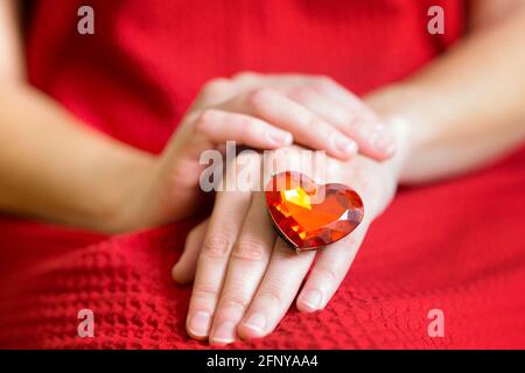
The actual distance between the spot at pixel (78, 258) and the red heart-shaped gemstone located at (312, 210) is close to 13 centimetres.
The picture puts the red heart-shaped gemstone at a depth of 51 centimetres.
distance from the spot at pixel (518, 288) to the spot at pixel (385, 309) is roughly 8 centimetres
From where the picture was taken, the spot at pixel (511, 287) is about 54 centimetres away.
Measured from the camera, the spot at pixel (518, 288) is 54 centimetres away.
